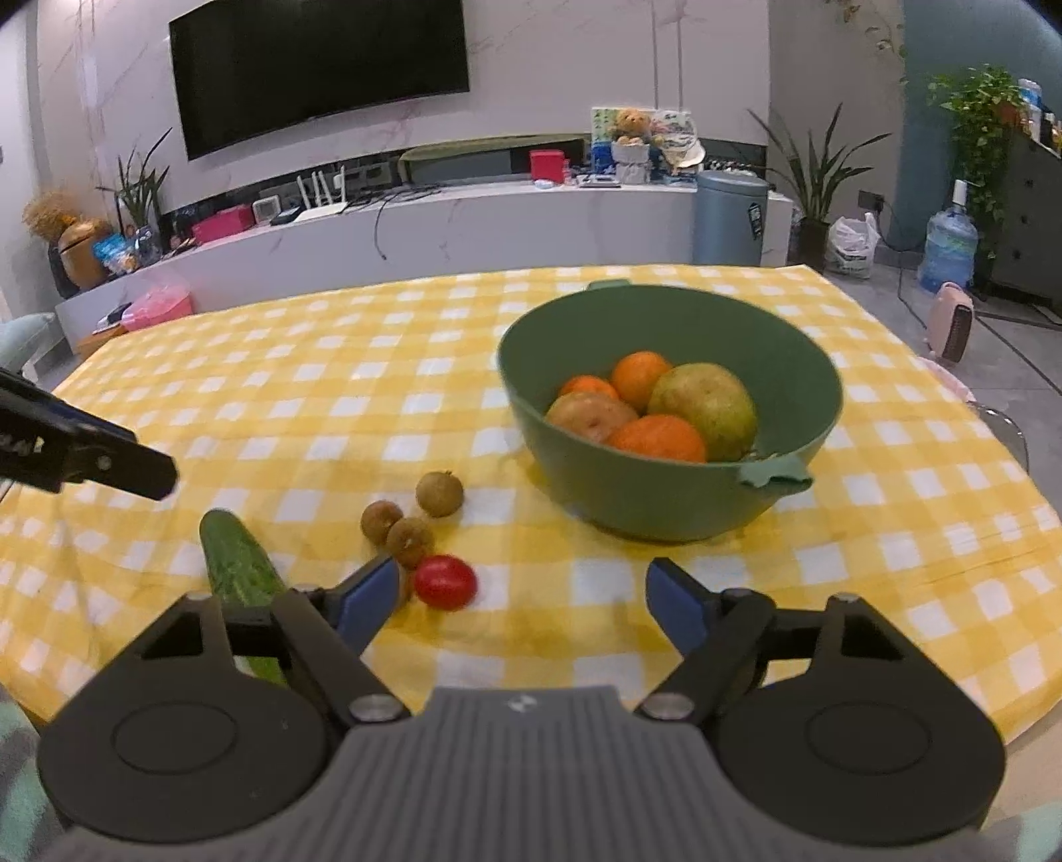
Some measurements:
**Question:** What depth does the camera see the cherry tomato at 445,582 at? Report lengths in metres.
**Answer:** 0.230 m

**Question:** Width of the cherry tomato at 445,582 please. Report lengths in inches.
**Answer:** 1.2 in

